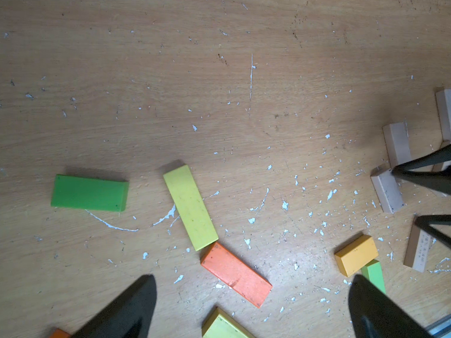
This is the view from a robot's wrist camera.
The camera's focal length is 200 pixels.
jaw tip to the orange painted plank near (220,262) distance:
148 mm
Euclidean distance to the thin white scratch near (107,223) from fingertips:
192 mm
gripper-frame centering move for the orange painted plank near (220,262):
left: 32 mm, down: 104 mm
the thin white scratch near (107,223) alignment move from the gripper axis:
left: 151 mm, down: 55 mm
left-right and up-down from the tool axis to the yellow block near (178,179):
left: 77 mm, down: 20 mm
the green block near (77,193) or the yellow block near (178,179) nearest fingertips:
the yellow block
